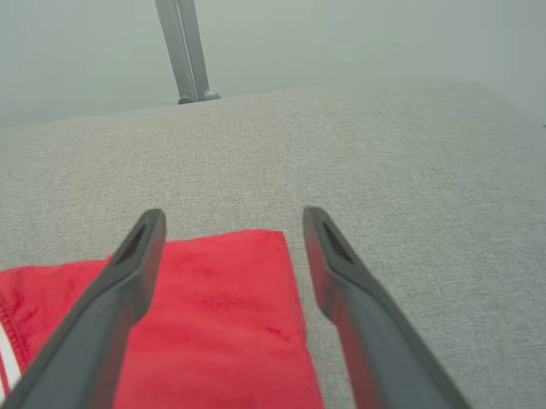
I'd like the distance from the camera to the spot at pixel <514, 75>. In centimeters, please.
Estimated at 82.1 cm.
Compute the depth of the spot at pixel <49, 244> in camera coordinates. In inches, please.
Its depth is about 11.6 in.
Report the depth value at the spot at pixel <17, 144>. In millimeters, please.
It's 407 mm away.
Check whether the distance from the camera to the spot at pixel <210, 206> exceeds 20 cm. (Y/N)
Y
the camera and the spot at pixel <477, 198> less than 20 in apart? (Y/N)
Y
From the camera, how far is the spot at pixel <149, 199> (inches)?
It's roughly 13.0 in from the lens.
